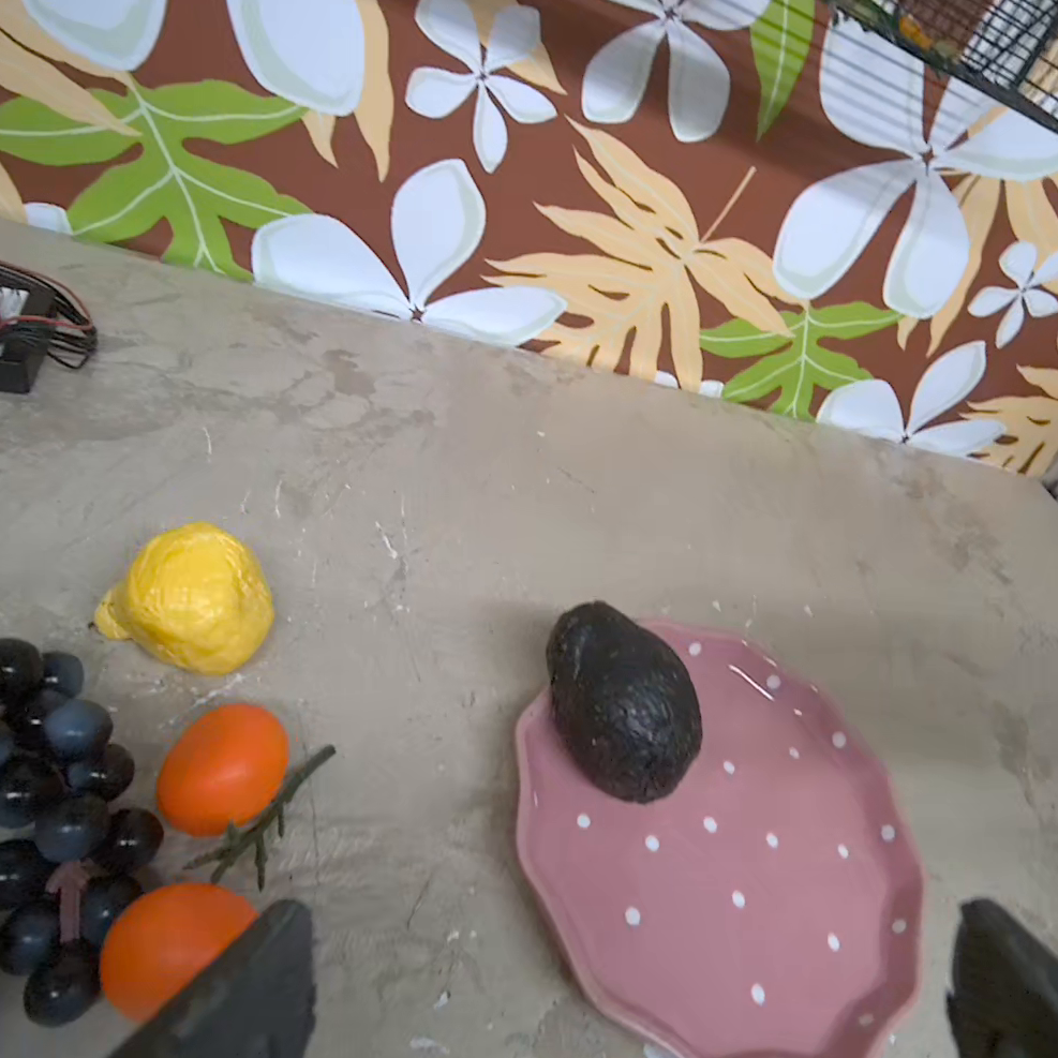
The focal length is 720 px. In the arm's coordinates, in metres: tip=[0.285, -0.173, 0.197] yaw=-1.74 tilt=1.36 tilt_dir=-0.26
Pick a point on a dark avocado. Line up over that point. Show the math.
Dark avocado: pixel (628, 716)
Where the gripper would land: below the picture
Error right in the picture ≈ 0.051 m
Error up in the picture ≈ 0.139 m
Picture right, in the arm's axes = (cos(yaw), sin(yaw)) = (cos(-1.74), sin(-1.74)) = (-0.168, -0.986)
Picture up, in the arm's axes = (-sin(yaw), cos(yaw)) = (0.986, -0.168)
Move = error right × picture right + error up × picture up = 0.051 × (-0.168, -0.986) + 0.139 × (0.986, -0.168) = (0.128, -0.074) m
New position = tip + move = (0.285, -0.173) + (0.128, -0.074) = (0.413, -0.247) m
Length of the move = √(0.128² + (-0.074)²) = 0.148 m
Lined up already (within 0.02 m)? 0.148 ≥ 0.02, so no
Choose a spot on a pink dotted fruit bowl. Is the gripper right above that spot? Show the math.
Pink dotted fruit bowl: pixel (735, 899)
Where the gripper would land: below the picture
Error right in the picture ≈ 0.120 m
Error up in the picture ≈ 0.104 m
Picture right, in the arm's axes = (cos(yaw), sin(yaw)) = (cos(-1.74), sin(-1.74)) = (-0.168, -0.986)
Picture up, in the arm's axes = (-sin(yaw), cos(yaw)) = (0.986, -0.168)
Move = error right × picture right + error up × picture up = 0.120 × (-0.168, -0.986) + 0.104 × (0.986, -0.168) = (0.082, -0.136) m
New position = tip + move = (0.285, -0.173) + (0.082, -0.136) = (0.367, -0.309) m
Length of the move = √(0.082² + (-0.136)²) = 0.159 m
Lined up (within 0.02 m)? 0.159 ≥ 0.02, so no
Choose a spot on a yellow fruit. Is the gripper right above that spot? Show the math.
Yellow fruit: pixel (192, 605)
Where the gripper would land: below the picture
Error right in the picture ≈ -0.114 m
Error up in the picture ≈ 0.152 m
Picture right, in the arm's axes = (cos(yaw), sin(yaw)) = (cos(-1.74), sin(-1.74)) = (-0.168, -0.986)
Picture up, in the arm's axes = (-sin(yaw), cos(yaw)) = (0.986, -0.168)
Move = error right × picture right + error up × picture up = -0.114 × (-0.168, -0.986) + 0.152 × (0.986, -0.168) = (0.169, 0.087) m
New position = tip + move = (0.285, -0.173) + (0.169, 0.087) = (0.454, -0.086) m
Length of the move = √(0.169² + 0.087²) = 0.190 m
Lined up (within 0.02 m)? 0.190 ≥ 0.02, so no
